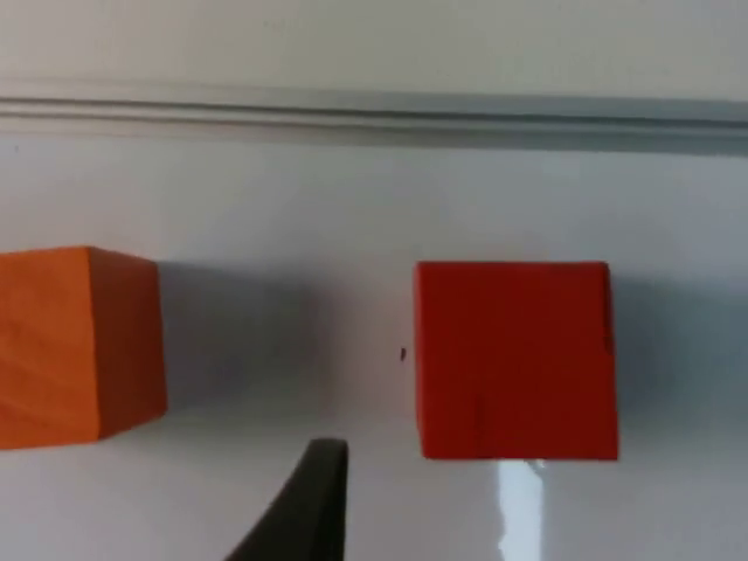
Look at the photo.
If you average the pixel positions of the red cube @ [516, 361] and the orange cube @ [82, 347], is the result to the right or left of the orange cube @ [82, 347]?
right

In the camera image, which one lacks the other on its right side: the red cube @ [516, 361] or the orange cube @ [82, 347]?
the red cube

